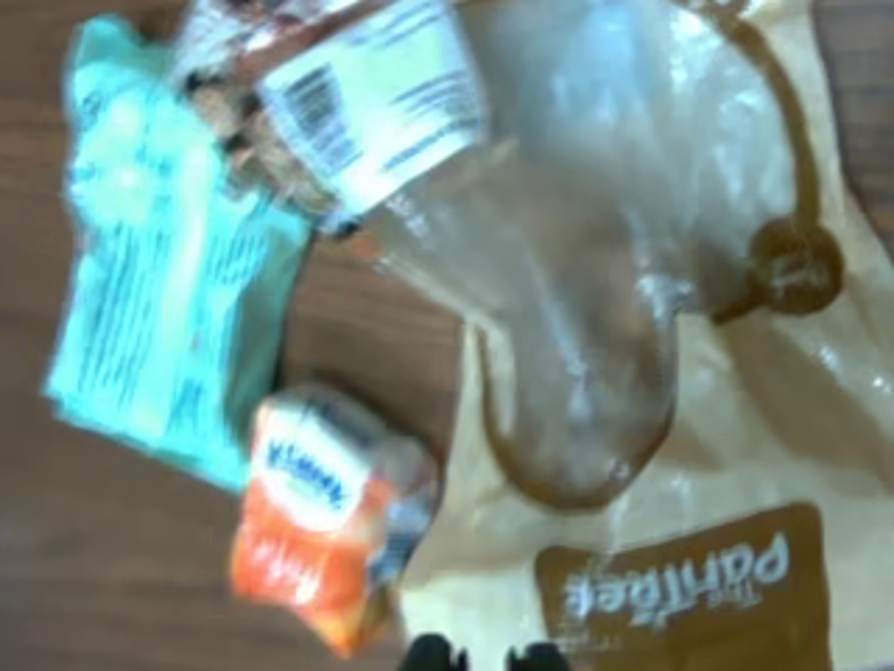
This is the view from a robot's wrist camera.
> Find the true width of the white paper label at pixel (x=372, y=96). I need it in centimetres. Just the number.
4.6
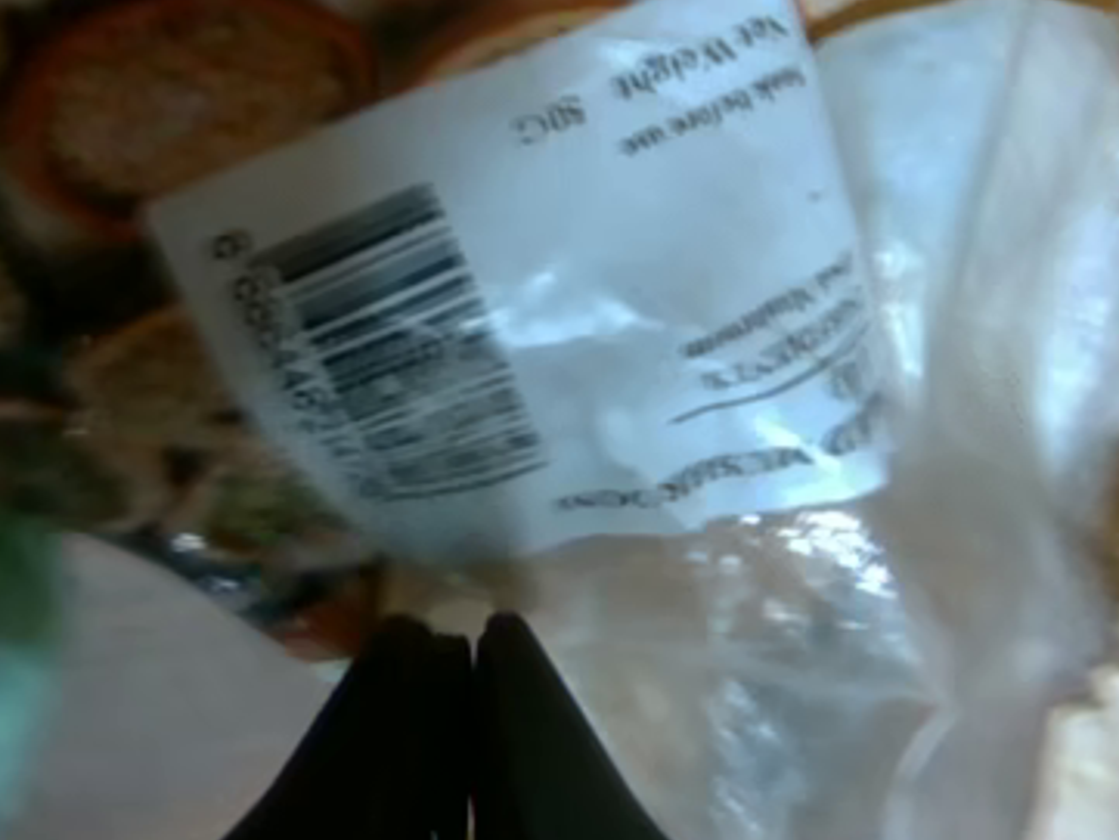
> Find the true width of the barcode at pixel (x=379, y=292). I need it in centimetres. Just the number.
1.5
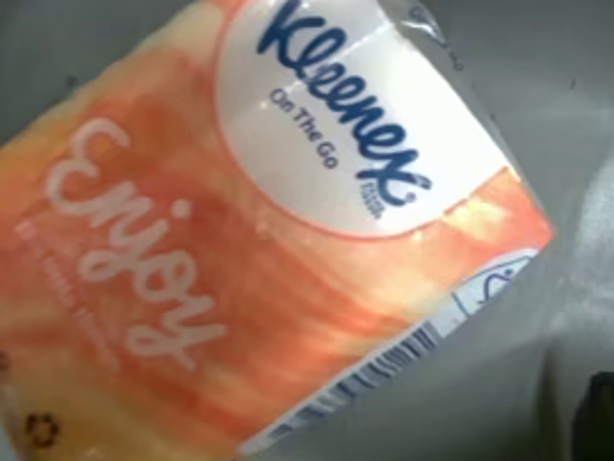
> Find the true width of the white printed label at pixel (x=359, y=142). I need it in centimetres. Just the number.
3.5
